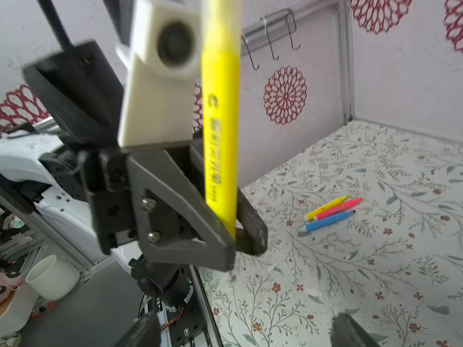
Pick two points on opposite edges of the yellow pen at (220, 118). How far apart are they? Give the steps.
Physical size ≈ 1.4 cm
Endpoints: (203, 118), (238, 118)
Size in the image = 238 - 203 = 35 px
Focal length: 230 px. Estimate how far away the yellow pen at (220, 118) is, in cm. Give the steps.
Distance = focal length * physical size / size in the image = 230 * 1.4 / 35 = 9.2 cm
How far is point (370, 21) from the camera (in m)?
0.667
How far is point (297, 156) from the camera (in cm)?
77.5
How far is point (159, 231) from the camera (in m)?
0.140
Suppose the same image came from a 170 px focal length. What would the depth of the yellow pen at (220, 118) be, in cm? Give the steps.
Distance = focal length * physical size / size in the image = 170 * 1.4 / 35 = 6.8 cm
